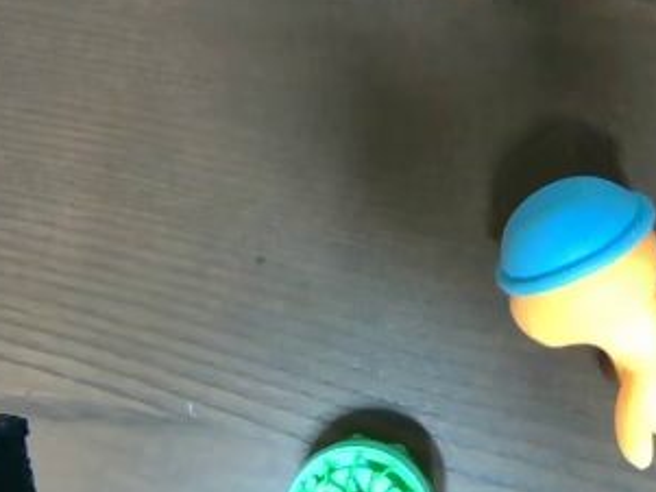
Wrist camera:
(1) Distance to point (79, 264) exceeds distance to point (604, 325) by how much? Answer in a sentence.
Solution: Relative to the camera, point (79, 264) is deeper than point (604, 325) by 8cm.
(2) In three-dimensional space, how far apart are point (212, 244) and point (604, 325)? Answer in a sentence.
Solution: From point (212, 244) to point (604, 325) it is 15cm.
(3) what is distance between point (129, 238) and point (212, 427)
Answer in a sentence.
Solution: The distance of point (129, 238) from point (212, 427) is about 8cm.
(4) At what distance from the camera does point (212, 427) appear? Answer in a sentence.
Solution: The distance from the camera to point (212, 427) is 28cm.
